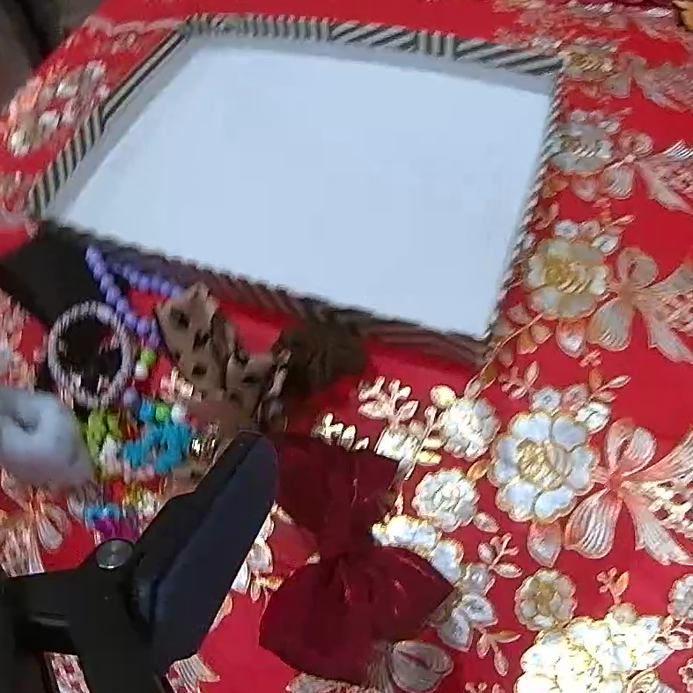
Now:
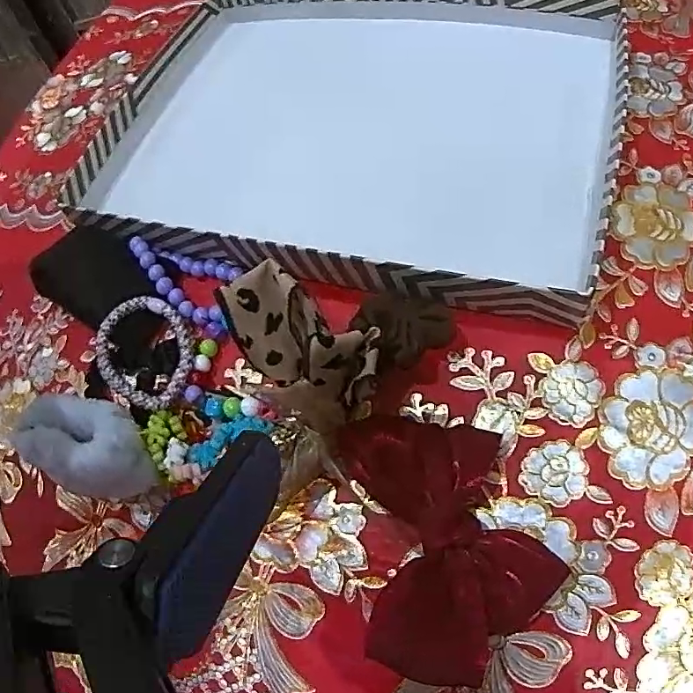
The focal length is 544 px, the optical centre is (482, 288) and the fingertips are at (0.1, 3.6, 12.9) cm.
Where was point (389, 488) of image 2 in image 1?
[295, 499]
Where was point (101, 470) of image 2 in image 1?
[45, 460]
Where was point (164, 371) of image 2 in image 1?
[106, 374]
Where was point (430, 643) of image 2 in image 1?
[323, 643]
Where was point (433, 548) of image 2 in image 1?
[330, 556]
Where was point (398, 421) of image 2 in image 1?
[308, 439]
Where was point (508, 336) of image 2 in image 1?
[415, 370]
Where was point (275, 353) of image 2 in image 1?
[200, 367]
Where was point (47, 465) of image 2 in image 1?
out of view
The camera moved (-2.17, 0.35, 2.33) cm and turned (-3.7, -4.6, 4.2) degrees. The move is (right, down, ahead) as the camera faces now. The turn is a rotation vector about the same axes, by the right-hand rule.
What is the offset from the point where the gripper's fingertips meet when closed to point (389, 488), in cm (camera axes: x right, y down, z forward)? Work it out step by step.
Match in image 1: (295, 499)
Lens distortion: too large to triangulate
Depth by eye ≈ 20.0 cm
Right of the camera ≈ -3.6 cm
Down from the camera ≈ 7.8 cm
From the fingertips = (right, down, depth) - fingertips = (-3.6, 7.8, 20.0) - (0.1, 3.6, 12.9) = (-3.7, 4.2, 7.1) cm
Between the fingers? no
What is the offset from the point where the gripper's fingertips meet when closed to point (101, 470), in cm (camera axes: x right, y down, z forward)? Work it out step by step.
Match in image 1: (45, 460)
Lens distortion: too large to triangulate
Depth by eye ≈ 18.6 cm
Right of the camera ≈ -16.8 cm
Down from the camera ≈ 8.0 cm
From the fingertips = (right, down, depth) - fingertips = (-16.8, 8.0, 18.6) - (0.1, 3.6, 12.9) = (-16.9, 4.4, 5.7) cm
Between the fingers? no
